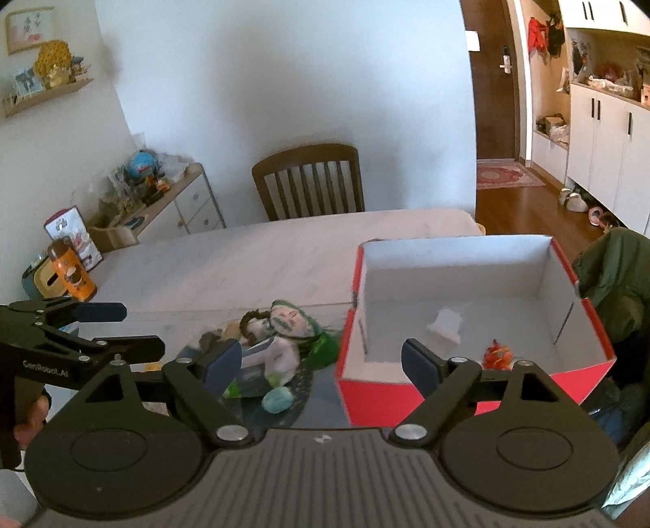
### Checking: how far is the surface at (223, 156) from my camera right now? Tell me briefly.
That's 113.1 cm.

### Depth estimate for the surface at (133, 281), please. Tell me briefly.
Approximately 63.6 cm.

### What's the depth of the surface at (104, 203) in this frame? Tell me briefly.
Maybe 90.8 cm.

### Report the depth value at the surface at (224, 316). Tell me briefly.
Estimated at 48.1 cm.

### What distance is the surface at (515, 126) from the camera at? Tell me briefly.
Close to 210.0 cm.

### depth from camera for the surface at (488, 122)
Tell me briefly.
212.0 cm or so.

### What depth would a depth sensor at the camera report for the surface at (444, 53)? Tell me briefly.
Around 84.5 cm.

